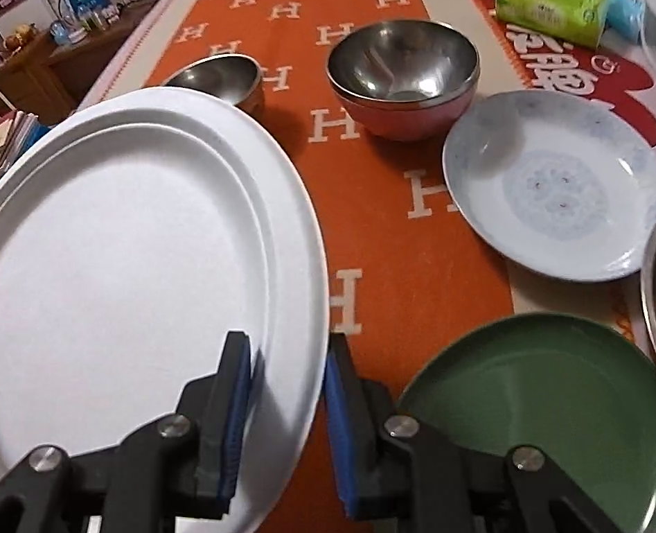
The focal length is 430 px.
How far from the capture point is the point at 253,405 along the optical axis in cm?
11.2

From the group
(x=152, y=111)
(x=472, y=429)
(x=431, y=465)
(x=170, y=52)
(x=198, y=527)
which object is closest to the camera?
(x=431, y=465)

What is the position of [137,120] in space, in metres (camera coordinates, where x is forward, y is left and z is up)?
(0.169, 0.085, 0.065)

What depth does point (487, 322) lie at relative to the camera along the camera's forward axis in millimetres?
221

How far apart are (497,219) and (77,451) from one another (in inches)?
10.64

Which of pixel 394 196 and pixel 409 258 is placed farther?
pixel 394 196

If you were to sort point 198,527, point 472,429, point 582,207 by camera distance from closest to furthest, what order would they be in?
point 198,527 → point 472,429 → point 582,207

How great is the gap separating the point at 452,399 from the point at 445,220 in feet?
0.41

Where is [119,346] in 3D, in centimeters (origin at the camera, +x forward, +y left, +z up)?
(14.6, 7.9, -3.2)

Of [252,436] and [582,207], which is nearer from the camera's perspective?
[252,436]

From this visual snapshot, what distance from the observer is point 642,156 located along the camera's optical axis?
25.0 cm

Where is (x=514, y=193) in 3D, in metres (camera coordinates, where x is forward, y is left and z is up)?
(0.280, -0.134, 0.050)

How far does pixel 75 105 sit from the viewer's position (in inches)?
78.87

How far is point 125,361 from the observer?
14.3cm

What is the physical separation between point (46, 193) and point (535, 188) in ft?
1.03

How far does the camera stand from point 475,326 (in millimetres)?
243

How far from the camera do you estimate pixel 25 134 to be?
99.2cm

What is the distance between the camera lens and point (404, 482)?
7.2 cm

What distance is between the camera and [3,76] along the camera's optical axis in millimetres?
1627

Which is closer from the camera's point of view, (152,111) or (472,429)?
(152,111)

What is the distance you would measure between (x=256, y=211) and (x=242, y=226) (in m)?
0.01

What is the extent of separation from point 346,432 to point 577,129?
321mm

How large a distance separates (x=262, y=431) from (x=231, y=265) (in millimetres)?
61
